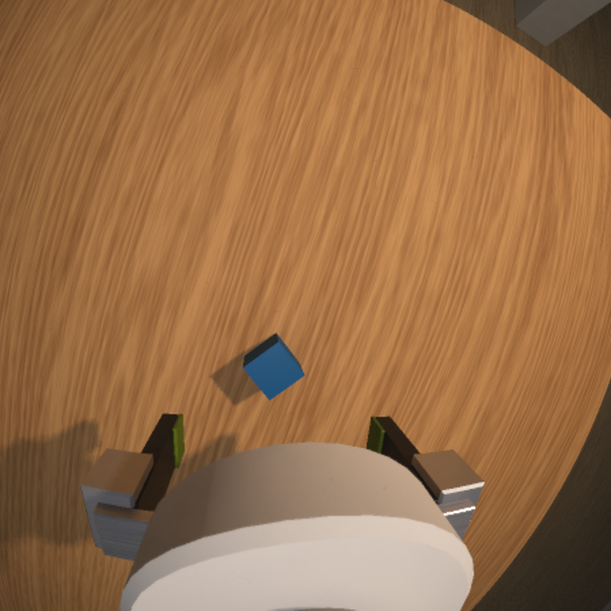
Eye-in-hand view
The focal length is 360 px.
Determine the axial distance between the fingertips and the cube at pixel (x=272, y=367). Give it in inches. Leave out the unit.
2.4
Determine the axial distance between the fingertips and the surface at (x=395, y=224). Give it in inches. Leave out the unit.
3.5
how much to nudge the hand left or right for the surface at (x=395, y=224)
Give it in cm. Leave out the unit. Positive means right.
9.0
